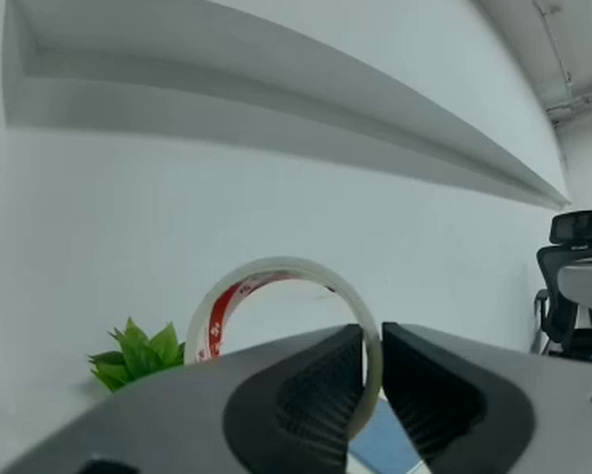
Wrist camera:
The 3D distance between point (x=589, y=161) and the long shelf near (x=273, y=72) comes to 491.3 cm.
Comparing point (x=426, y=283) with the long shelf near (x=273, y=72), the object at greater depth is point (x=426, y=283).
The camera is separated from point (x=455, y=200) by 71.7 cm.
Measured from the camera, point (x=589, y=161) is 189.5 cm away.
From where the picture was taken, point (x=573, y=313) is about 74.6 cm away.
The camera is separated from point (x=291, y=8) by 30.1 cm.
